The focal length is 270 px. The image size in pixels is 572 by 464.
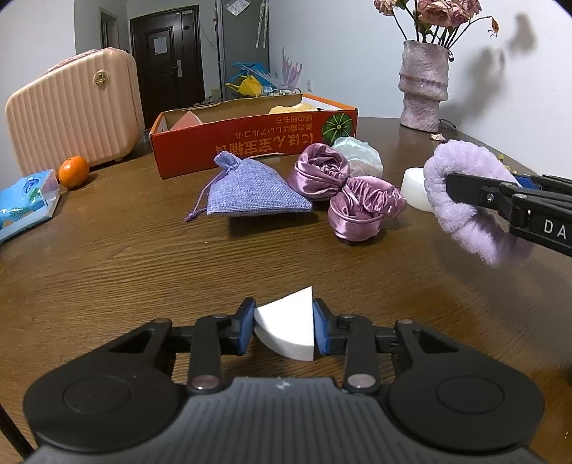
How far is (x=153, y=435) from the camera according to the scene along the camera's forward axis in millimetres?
37

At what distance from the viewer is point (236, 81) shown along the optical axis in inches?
92.72

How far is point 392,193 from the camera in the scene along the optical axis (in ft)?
0.740

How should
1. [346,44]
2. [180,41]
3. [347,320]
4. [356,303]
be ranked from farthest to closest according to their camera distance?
1. [180,41]
2. [346,44]
3. [356,303]
4. [347,320]

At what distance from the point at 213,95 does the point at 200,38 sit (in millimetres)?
1084

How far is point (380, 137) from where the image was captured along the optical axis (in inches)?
19.75

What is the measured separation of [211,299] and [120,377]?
129 mm

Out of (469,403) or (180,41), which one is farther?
(180,41)

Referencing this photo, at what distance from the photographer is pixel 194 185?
32.9cm

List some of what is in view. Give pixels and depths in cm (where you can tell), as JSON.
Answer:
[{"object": "purple drawstring pouch", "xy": [250, 191], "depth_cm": 22.7}, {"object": "blue tissue pack", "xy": [25, 203]}, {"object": "brown table", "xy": [143, 261], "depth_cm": 21.4}, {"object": "pink suitcase", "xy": [72, 111], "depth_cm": 33.4}, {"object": "orange fruit", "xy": [73, 171], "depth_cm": 34.4}, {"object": "pale mesh puff", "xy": [358, 154]}]

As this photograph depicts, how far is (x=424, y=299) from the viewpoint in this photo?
0.175 metres

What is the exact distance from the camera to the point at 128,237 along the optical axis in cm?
24.2

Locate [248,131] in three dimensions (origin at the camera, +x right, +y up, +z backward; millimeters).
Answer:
(-51, 150, -354)

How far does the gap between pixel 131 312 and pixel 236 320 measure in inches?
4.42

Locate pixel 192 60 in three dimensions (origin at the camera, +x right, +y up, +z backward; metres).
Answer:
(-1.523, 2.941, -3.519)

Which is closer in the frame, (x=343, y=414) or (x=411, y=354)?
(x=343, y=414)

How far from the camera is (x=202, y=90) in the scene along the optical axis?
3902 millimetres

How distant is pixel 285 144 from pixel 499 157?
0.524 metres
